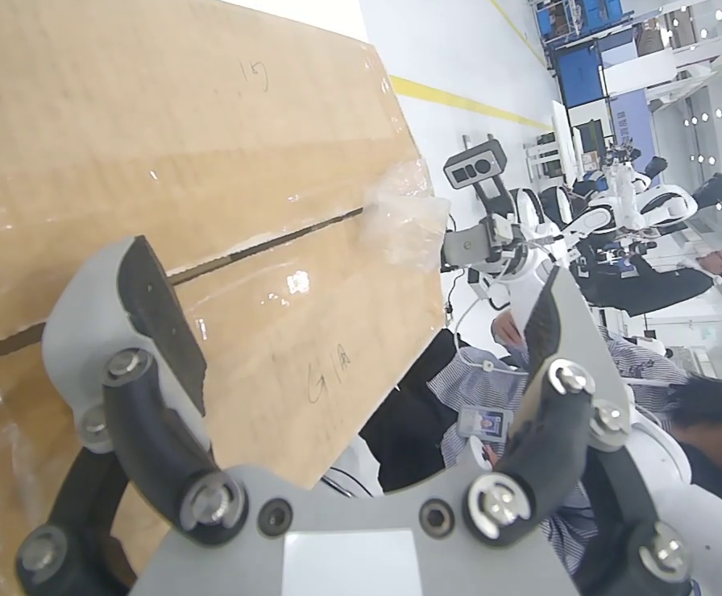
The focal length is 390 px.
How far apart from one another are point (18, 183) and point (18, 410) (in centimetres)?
6.1

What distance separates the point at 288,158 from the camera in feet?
0.619

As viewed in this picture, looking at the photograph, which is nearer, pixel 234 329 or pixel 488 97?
pixel 234 329

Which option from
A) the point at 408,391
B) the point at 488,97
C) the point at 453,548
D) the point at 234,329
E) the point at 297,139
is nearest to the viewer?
the point at 453,548

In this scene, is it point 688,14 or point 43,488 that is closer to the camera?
point 43,488

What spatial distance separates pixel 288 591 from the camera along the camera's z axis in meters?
0.053

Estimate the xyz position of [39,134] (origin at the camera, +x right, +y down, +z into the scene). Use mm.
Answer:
(-95, -48, 106)

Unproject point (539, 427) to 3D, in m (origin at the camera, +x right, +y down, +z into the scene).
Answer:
(0.033, 0.024, 0.073)

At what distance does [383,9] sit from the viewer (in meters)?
1.966

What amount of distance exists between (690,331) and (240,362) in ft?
24.165

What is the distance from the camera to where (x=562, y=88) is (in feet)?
20.799

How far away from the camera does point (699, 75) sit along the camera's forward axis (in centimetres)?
549.8

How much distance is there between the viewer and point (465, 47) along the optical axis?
10.206ft

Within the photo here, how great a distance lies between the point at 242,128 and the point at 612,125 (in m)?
7.749

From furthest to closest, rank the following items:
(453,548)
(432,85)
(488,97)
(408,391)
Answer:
1. (488,97)
2. (432,85)
3. (408,391)
4. (453,548)

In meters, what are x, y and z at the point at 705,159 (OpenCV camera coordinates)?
(5.688, -2.236, 5.786)

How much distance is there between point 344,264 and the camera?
0.727 feet

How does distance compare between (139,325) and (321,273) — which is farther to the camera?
(321,273)

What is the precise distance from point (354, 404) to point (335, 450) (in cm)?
2.7

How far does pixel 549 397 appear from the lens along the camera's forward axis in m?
0.077

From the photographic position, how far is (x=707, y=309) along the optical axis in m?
5.553

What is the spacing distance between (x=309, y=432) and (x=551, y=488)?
0.142 metres

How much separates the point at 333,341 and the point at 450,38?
3.443m
